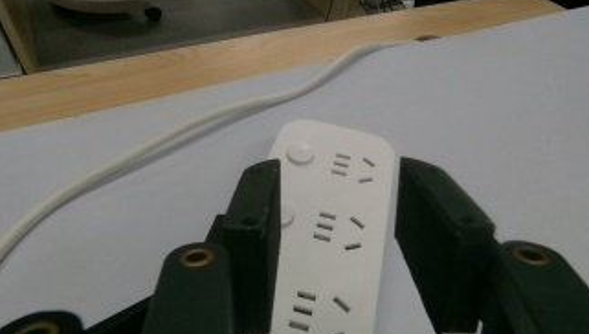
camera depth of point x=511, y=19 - 18.8 inches
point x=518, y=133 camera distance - 11.6 inches
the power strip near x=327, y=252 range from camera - 6.9 inches
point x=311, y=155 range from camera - 8.4 inches
